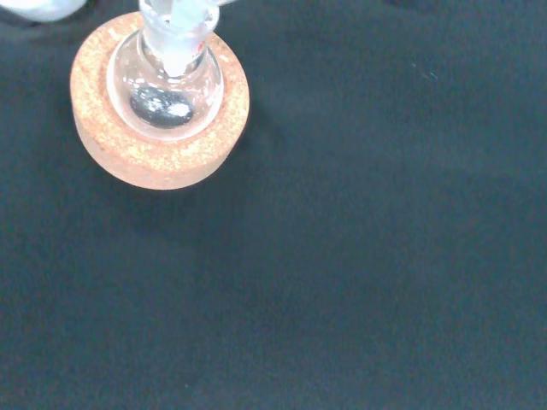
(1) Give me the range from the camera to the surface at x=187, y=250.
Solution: In this image, the depth of the surface at x=187, y=250 is roughly 25 cm.
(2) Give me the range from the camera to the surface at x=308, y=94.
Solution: The depth at the surface at x=308, y=94 is 29 cm.
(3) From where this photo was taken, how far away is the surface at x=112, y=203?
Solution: The depth at the surface at x=112, y=203 is 24 cm.
